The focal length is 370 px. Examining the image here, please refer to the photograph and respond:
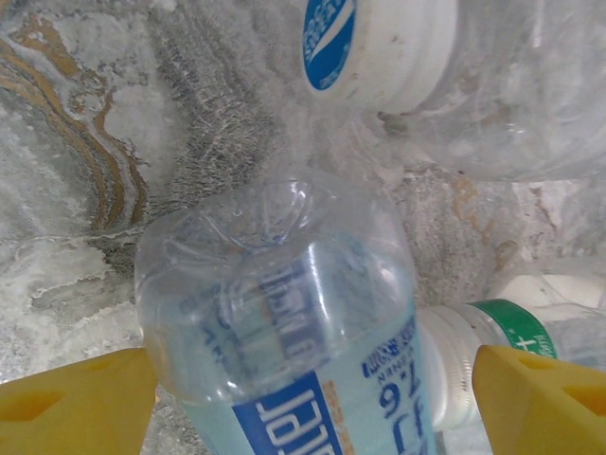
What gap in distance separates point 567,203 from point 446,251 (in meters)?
0.074

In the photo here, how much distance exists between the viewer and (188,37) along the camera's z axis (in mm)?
94

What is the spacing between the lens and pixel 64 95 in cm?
8.7

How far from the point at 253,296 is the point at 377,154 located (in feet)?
0.256

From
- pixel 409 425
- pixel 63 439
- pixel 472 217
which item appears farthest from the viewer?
pixel 472 217

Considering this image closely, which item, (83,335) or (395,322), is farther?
(83,335)

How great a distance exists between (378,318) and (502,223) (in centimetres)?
11.7

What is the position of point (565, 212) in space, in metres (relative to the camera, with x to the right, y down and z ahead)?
(0.125, -0.007, 0.178)

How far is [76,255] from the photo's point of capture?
9.9cm

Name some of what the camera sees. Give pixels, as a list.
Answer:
- clear blue-labelled bottle (284, 322)

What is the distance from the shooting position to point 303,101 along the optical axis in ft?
0.364

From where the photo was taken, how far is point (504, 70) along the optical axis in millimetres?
77

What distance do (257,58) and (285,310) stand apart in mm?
72

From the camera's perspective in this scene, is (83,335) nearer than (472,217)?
Yes

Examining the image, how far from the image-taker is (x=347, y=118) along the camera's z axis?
118 millimetres

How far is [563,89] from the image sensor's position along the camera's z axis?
7.8 cm

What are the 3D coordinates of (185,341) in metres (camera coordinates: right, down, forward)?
(-0.022, 0.021, 0.068)

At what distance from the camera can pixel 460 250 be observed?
0.157 m
